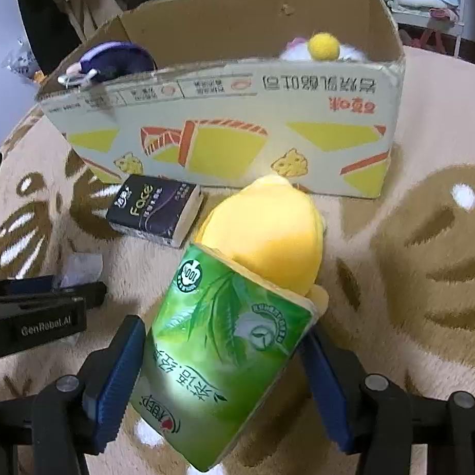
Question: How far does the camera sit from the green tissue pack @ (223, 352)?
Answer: 9.5 cm

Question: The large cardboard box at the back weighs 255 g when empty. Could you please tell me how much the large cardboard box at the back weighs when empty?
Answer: The large cardboard box weighs 255 g when empty.

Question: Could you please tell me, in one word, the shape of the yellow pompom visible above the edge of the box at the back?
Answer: Round

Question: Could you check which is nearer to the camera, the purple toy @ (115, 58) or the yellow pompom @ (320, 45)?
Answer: the yellow pompom

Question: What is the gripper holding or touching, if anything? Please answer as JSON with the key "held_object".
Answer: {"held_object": "green tissue pack"}

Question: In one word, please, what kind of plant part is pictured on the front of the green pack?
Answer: Leaves

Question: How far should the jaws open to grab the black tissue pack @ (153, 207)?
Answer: 4.7 cm

